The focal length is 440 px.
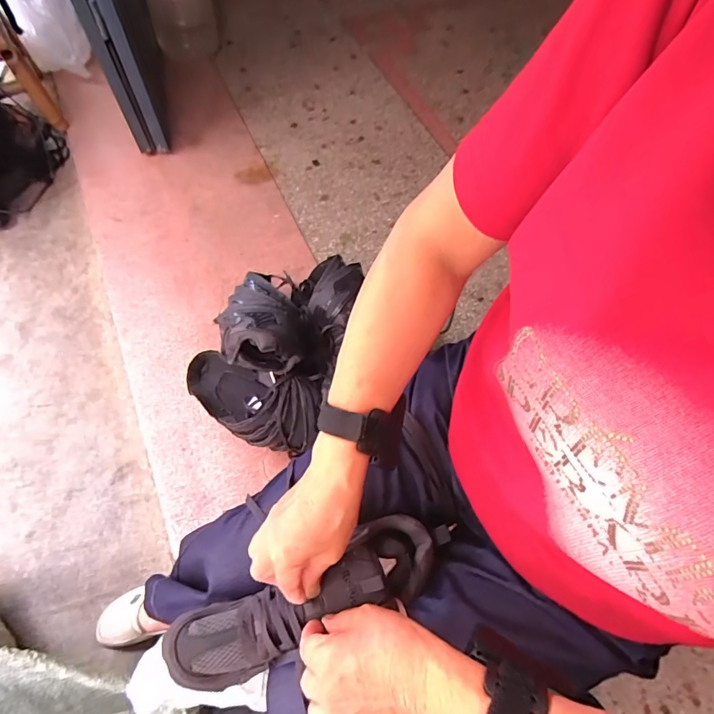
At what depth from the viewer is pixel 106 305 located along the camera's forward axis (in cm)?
108.3

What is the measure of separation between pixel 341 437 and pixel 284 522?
8.4cm

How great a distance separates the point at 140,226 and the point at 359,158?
2.233 feet

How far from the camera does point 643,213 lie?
17.2cm

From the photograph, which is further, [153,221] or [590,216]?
[153,221]

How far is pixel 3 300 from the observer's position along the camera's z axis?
43.46 inches

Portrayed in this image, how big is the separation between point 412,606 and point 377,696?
4.82 inches

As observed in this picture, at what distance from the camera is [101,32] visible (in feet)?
3.34

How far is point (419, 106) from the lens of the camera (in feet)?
5.23

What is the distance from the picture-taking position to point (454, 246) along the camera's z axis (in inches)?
11.66

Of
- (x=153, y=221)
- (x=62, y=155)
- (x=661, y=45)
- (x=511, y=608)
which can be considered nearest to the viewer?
(x=661, y=45)

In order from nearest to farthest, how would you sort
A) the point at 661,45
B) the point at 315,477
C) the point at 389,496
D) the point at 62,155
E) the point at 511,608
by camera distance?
the point at 661,45, the point at 315,477, the point at 511,608, the point at 389,496, the point at 62,155

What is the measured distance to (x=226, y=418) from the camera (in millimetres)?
852

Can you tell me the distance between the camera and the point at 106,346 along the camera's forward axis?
1.04 meters

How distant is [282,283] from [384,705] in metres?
0.96

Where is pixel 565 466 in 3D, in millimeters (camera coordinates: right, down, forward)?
(108, 57, 223)

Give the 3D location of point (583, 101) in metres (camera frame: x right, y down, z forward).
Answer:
(0.104, -0.117, 0.200)

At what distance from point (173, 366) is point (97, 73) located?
113.9 centimetres

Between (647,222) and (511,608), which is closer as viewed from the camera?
(647,222)

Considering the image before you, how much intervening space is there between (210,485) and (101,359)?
1.363 feet

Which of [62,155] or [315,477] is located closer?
[315,477]

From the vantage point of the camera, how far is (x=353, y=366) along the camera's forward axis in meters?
0.33

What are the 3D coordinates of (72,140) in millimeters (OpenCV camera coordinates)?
(-864, -655, 1359)
